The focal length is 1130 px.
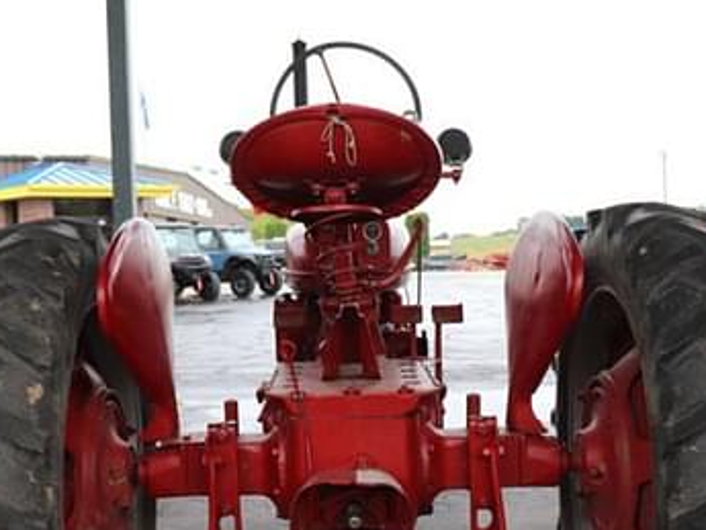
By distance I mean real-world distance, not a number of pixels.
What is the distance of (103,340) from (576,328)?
153cm

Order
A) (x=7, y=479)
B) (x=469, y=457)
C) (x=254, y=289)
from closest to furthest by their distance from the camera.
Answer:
(x=7, y=479) → (x=469, y=457) → (x=254, y=289)

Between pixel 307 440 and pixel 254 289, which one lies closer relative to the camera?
pixel 307 440

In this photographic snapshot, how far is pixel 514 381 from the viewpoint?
3255 mm

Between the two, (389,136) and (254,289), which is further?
(254,289)

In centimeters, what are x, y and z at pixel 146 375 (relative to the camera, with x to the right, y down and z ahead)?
(-58, 31, 315)

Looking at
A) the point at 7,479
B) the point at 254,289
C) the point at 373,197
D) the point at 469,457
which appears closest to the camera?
the point at 7,479

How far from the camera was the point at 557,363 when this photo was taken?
3849mm

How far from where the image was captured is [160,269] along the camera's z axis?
10.9 ft

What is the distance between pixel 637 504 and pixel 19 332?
171 cm

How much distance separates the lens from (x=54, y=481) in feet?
8.79

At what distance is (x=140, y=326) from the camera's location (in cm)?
306

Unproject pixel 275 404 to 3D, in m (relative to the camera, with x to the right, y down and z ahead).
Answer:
(-0.22, 0.40, 3.21)

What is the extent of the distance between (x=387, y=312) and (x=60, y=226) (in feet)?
7.92

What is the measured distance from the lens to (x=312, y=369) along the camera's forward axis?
12.8ft

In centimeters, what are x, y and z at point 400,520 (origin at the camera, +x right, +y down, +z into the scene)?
(13, 68, 296)

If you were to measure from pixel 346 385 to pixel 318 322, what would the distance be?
6.26ft

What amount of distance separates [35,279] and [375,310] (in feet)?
4.26

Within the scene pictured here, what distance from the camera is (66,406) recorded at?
2.83m

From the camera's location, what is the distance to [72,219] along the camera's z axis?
10.3ft

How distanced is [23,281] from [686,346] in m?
1.65

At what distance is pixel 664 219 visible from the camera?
298 cm

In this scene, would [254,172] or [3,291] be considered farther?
[254,172]
